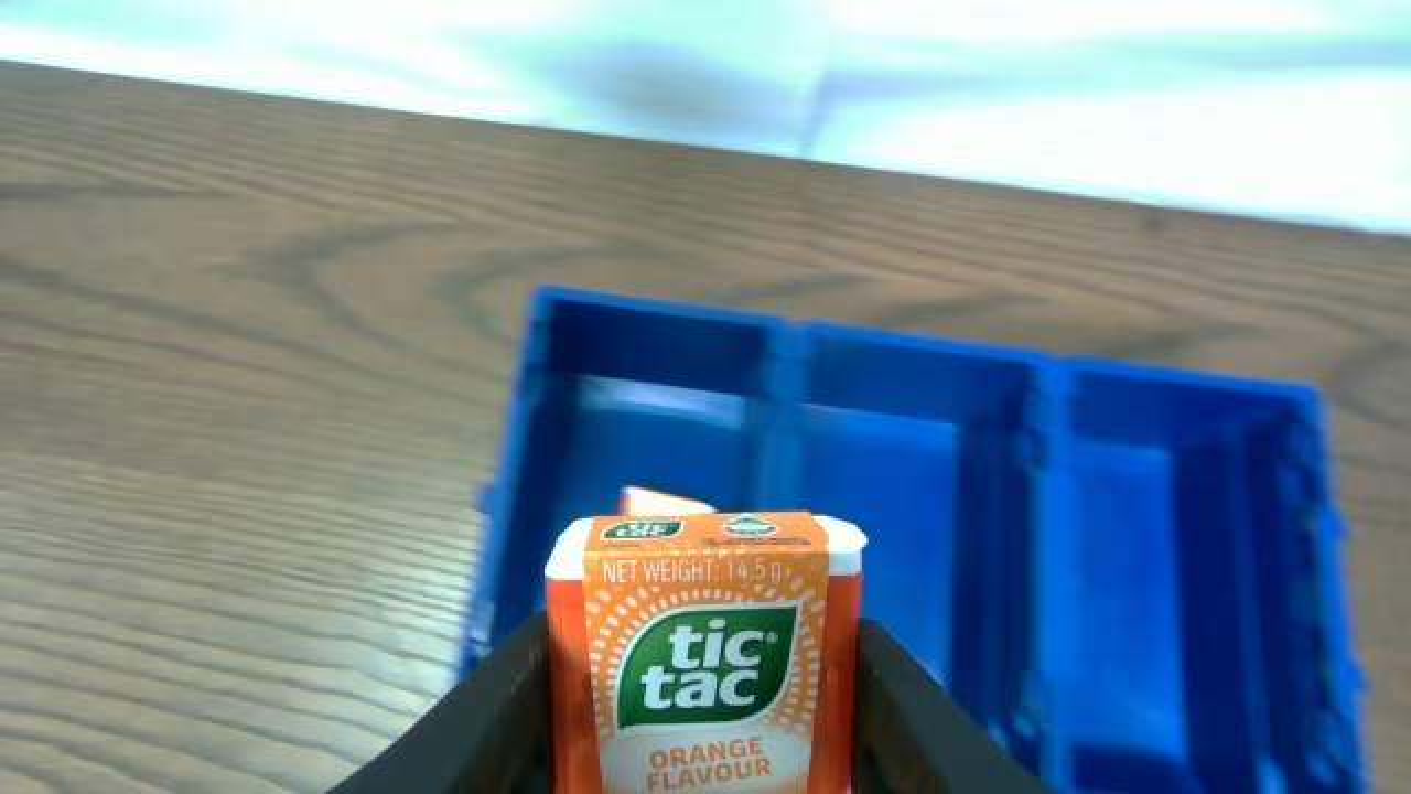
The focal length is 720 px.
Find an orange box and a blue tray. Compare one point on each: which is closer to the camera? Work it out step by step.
Orange box: pixel (702, 603), depth ≈ 8.1 cm
Blue tray: pixel (986, 440), depth ≈ 30.7 cm
Depths: 8.1 < 30.7
Closer: orange box
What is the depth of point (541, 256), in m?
0.37
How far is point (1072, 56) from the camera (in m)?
0.29
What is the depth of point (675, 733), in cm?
8.2
